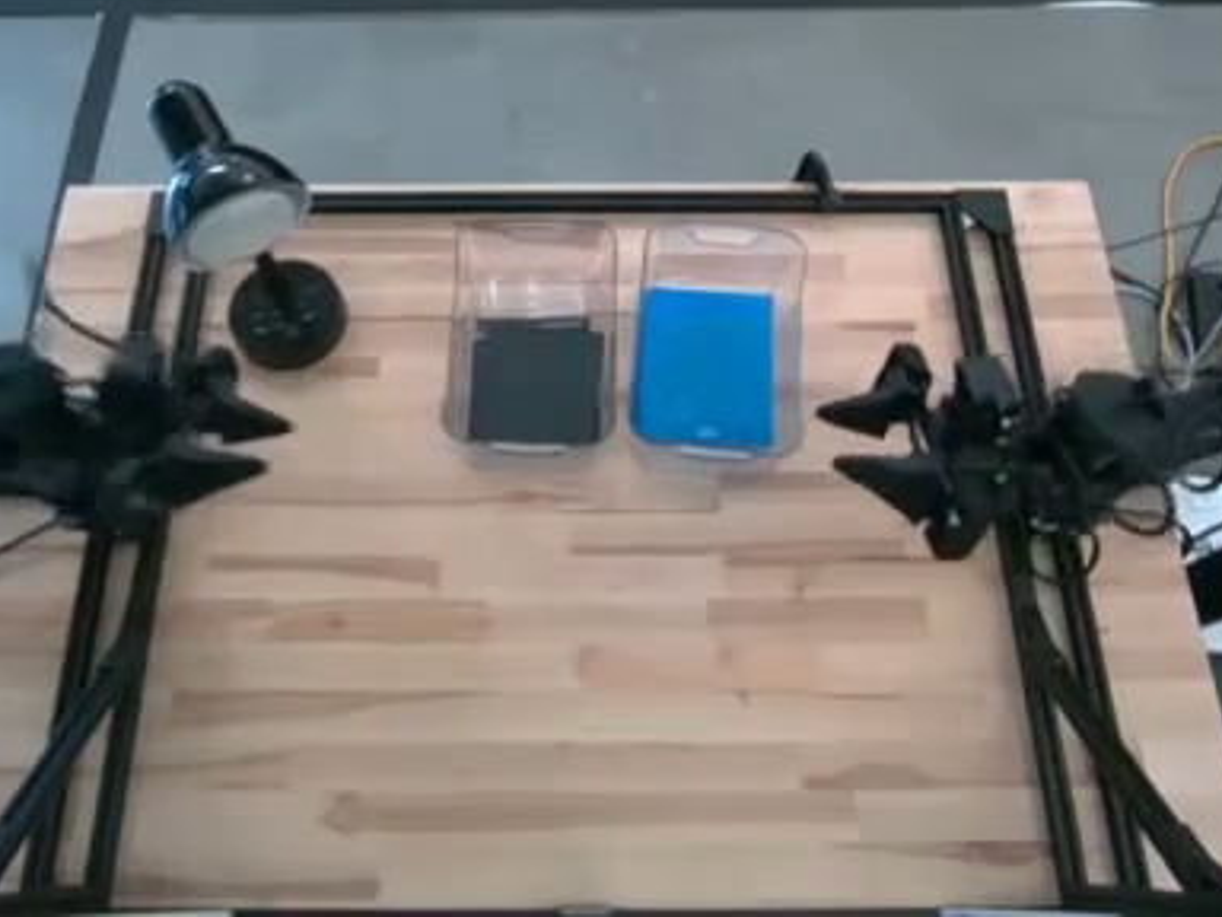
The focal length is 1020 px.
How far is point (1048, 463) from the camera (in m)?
0.779
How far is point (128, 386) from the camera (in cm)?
74.8
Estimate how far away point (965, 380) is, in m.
0.747
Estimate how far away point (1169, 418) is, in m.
0.797
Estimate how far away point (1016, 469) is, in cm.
77.8
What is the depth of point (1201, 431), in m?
0.793
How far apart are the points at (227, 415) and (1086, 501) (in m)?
0.736
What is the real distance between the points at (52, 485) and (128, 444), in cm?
17.3
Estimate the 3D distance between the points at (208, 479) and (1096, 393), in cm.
65.4
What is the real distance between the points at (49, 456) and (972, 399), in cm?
70.5
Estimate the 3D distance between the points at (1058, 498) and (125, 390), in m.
0.788
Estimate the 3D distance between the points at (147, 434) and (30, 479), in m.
0.215
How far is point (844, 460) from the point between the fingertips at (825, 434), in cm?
3.3
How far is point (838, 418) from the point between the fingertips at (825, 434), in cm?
3.3
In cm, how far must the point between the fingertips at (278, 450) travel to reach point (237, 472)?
3.7
